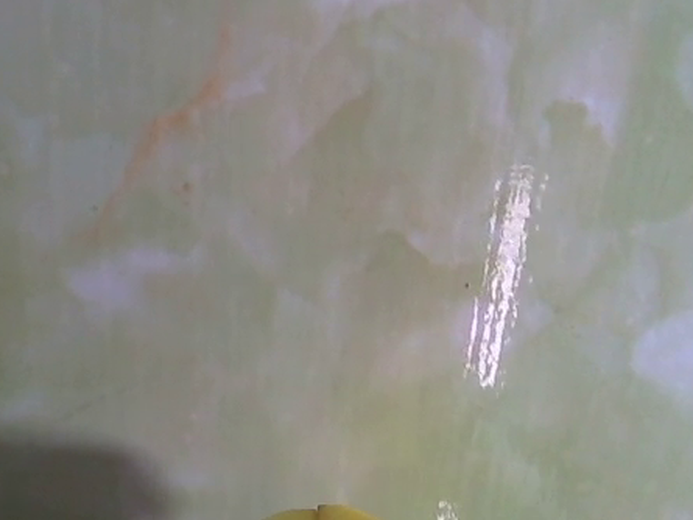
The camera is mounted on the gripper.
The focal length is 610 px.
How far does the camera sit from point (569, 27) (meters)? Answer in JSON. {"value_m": 0.091}
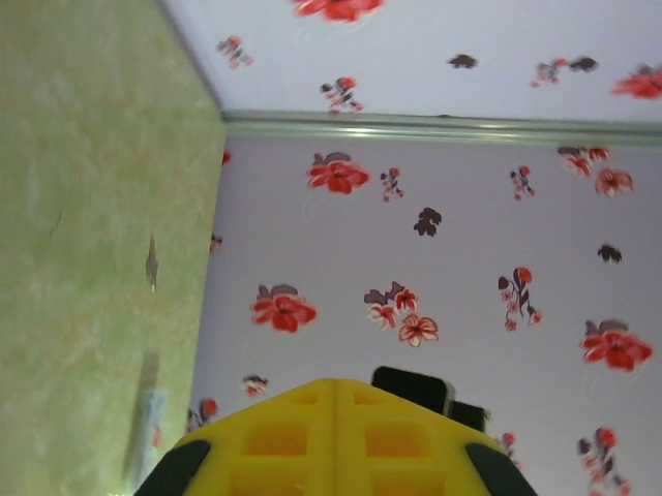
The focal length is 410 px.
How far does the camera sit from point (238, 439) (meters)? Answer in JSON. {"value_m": 0.065}
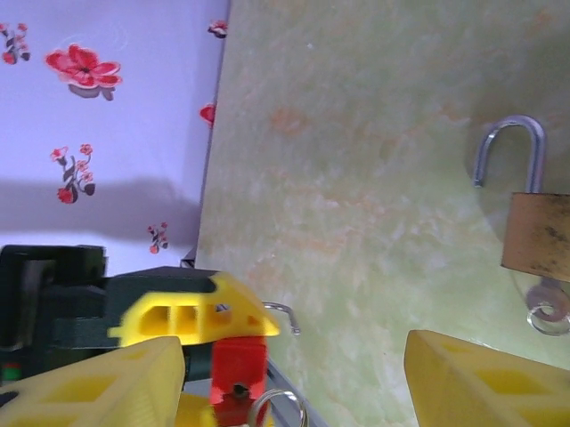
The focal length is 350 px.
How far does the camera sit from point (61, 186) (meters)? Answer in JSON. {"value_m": 0.634}
